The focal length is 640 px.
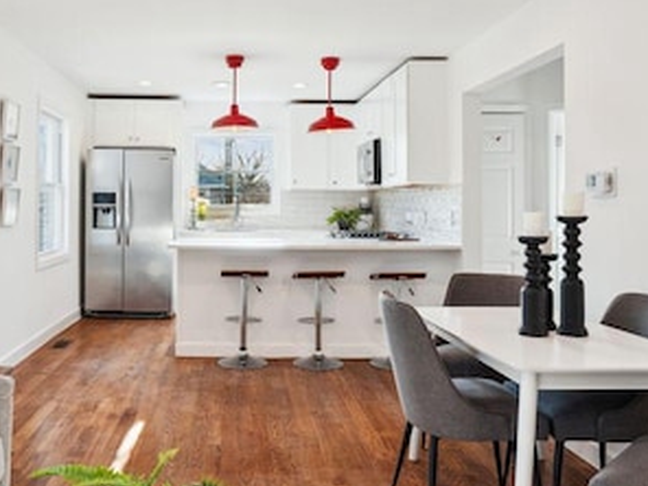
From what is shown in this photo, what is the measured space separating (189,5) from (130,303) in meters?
3.73

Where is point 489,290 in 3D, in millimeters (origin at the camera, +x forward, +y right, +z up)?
(3496, 839, -238)

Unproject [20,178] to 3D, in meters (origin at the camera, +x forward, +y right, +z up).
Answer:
(4.64, -2.36, 0.50)

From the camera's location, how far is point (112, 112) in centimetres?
679

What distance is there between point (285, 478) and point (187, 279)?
2.39 meters

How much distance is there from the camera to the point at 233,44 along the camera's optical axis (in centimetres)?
475

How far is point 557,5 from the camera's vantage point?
359 cm

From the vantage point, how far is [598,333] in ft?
8.71

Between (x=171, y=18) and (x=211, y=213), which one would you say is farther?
(x=211, y=213)

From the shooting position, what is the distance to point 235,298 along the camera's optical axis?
503cm

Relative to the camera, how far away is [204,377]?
4.47 meters

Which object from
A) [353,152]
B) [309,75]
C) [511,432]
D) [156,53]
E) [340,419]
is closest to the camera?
[511,432]

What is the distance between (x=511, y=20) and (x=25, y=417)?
150 inches

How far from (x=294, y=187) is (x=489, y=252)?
2415mm

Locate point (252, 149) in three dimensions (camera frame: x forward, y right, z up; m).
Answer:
(7.45, -0.88, 1.11)

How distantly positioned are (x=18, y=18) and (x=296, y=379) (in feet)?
10.2

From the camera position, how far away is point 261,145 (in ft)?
24.5

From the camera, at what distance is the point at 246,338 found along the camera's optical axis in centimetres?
499

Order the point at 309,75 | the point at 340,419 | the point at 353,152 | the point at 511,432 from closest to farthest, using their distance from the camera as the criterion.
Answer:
the point at 511,432
the point at 340,419
the point at 309,75
the point at 353,152

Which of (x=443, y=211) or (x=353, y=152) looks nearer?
(x=443, y=211)

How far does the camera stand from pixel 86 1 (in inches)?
142

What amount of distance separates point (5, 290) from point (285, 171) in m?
3.75

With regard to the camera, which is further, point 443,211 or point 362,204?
point 362,204
